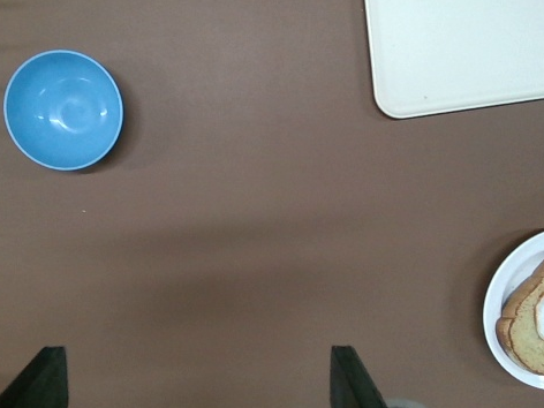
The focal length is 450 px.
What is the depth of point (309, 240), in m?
0.58
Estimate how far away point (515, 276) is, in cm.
57.4
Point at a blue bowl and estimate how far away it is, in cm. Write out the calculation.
Pixel: (61, 98)
Edges: (63, 50), (63, 170)
Apparent span = 170 − 50 = 120 px
Physical span ≈ 13.9 cm
Depth = focal length × physical span ÷ apparent span = 450 × 13.9 ÷ 120 = 52.1 cm
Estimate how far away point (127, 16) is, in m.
0.55
